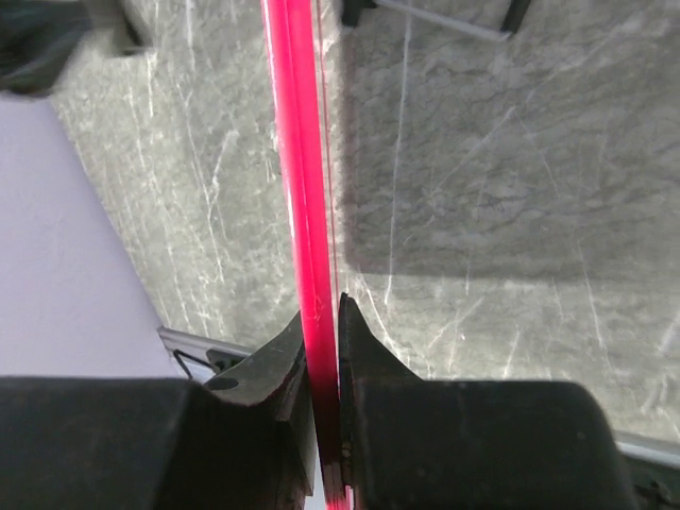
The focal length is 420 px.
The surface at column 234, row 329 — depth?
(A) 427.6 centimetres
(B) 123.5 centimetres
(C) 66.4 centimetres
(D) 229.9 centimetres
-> C
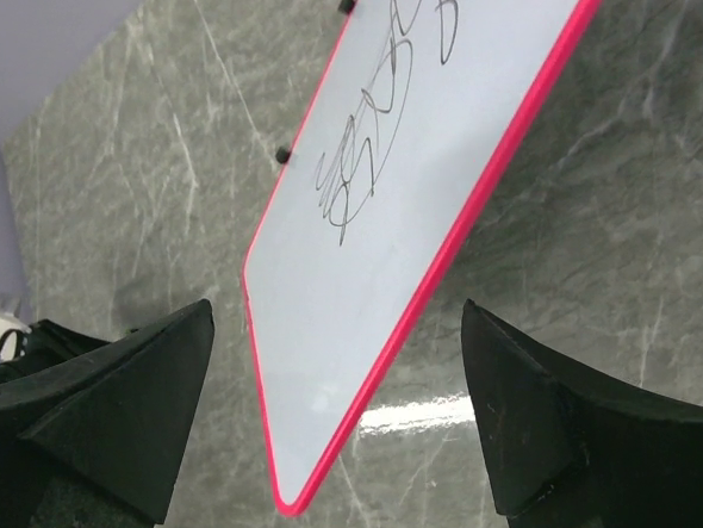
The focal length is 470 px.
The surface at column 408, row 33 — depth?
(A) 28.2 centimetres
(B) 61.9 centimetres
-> A
